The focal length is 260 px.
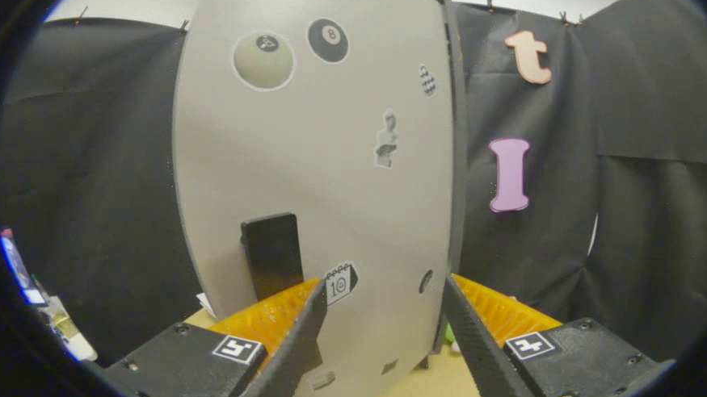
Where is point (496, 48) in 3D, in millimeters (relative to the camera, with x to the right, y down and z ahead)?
(540, -656, 718)

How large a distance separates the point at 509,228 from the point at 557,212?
0.22 m

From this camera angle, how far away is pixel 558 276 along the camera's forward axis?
31.47 inches

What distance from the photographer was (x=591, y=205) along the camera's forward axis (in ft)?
2.31

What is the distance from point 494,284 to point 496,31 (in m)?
1.19

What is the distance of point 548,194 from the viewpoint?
77.0 cm

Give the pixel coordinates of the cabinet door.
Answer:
[310,152]

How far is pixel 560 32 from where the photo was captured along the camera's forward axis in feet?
1.89

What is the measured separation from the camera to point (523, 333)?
0.08 m

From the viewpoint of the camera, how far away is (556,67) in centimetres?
64.0

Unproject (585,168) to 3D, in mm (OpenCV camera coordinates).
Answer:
(884, -111, 690)

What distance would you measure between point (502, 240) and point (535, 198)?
226 mm

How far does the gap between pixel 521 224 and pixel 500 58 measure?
0.74m

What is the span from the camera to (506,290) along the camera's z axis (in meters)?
0.90

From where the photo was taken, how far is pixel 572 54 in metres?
0.59
